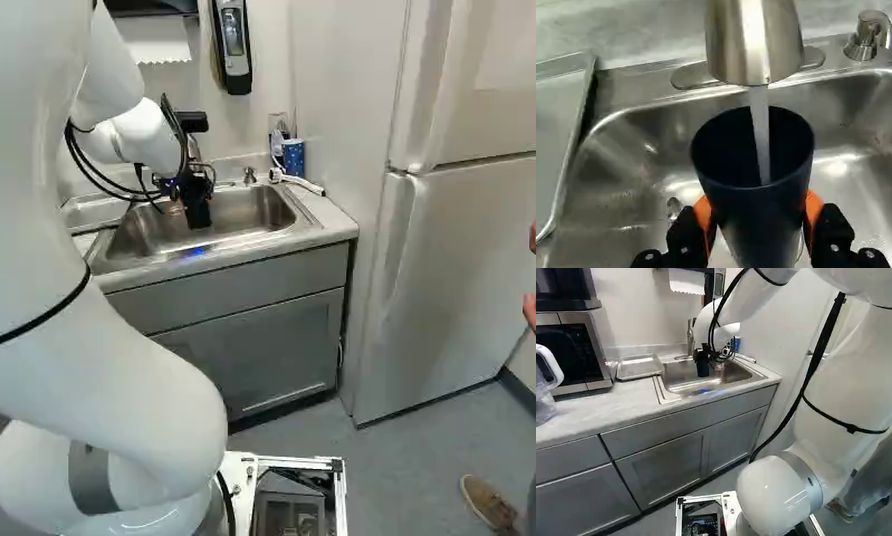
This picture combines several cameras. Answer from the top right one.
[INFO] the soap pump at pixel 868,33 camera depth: 30 cm
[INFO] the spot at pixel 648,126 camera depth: 39 cm
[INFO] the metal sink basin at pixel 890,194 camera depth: 34 cm
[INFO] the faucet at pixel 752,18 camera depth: 10 cm
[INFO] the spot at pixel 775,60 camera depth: 10 cm
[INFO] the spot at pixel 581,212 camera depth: 30 cm
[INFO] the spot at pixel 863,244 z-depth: 33 cm
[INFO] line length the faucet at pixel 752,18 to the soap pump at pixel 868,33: 31 cm
